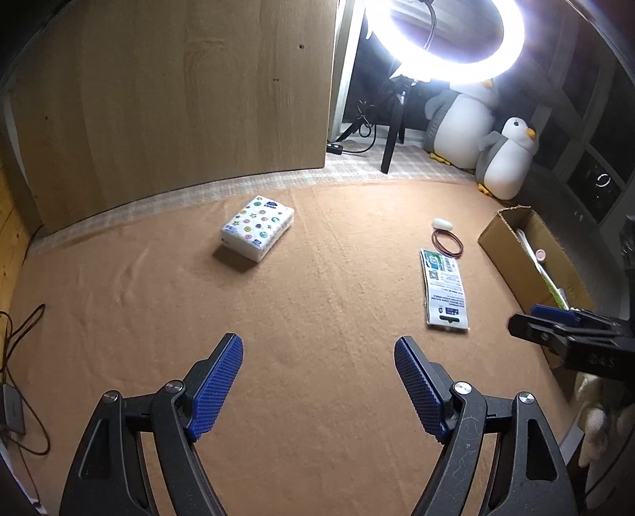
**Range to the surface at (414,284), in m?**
about 0.272 m

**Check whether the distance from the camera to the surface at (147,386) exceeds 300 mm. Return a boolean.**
false

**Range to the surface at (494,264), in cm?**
about 31.5 cm

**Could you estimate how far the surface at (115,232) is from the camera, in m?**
about 0.259 m

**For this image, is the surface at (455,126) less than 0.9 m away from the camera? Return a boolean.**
true

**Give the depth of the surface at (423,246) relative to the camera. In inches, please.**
about 12.2 in

